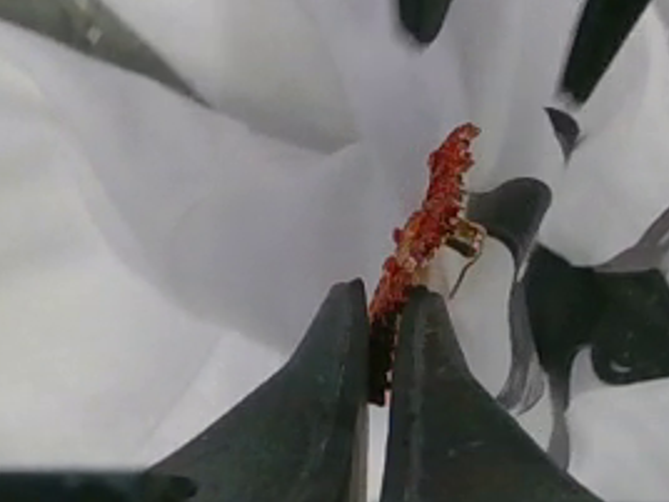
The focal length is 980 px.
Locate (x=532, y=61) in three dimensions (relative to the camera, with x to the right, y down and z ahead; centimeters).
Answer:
(5.2, -4.9, 24.8)

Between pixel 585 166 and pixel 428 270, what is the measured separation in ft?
0.49

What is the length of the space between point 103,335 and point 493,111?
0.429ft

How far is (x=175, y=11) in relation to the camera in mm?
287

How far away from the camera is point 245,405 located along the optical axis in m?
0.10

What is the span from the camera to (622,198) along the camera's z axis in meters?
0.28

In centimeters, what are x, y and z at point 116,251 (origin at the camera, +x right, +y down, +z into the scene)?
(-6.2, 0.0, 28.9)

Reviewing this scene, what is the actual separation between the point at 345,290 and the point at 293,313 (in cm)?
13.6

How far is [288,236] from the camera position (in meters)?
0.28

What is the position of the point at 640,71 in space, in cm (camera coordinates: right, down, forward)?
(9.2, -5.4, 28.3)

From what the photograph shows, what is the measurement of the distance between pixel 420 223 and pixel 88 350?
0.17 metres

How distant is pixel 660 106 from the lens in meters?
0.28

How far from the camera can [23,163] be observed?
0.951 ft

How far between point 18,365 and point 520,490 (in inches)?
9.46

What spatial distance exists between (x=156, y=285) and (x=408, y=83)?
0.10 metres

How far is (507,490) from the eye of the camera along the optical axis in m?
0.08

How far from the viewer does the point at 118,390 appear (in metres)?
0.29

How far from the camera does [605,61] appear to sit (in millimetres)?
130
